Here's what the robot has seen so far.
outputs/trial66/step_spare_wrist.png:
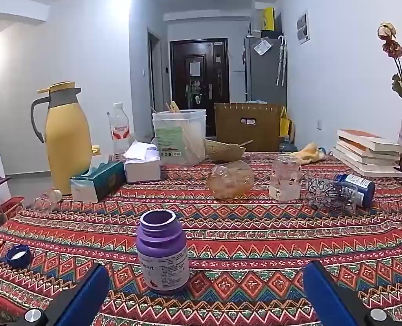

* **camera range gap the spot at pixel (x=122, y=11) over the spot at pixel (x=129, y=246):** 2.14m
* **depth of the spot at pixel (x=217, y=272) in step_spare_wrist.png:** 0.31m
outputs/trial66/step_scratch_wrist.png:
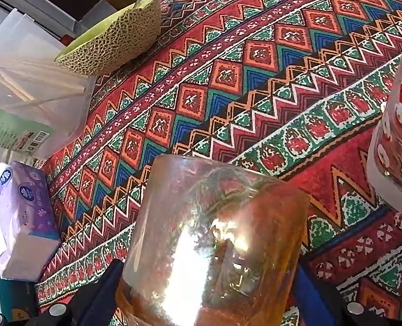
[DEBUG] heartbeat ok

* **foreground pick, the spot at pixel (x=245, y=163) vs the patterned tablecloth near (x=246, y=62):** The spot at pixel (x=245, y=163)
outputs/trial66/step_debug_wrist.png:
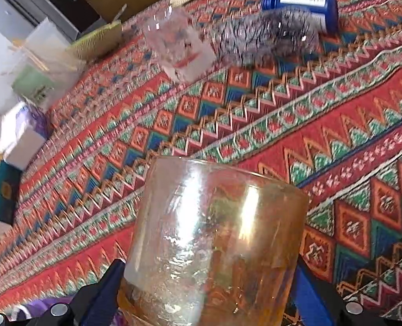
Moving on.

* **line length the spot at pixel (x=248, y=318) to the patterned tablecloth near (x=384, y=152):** 0.19m
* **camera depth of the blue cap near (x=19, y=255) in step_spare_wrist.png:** 0.31m
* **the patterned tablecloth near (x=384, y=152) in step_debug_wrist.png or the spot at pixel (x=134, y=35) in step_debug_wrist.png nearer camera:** The patterned tablecloth near (x=384, y=152) in step_debug_wrist.png
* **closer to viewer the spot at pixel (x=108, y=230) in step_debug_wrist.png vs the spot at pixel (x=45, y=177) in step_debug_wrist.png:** The spot at pixel (x=108, y=230) in step_debug_wrist.png
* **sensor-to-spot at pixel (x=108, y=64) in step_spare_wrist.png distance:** 2.71m
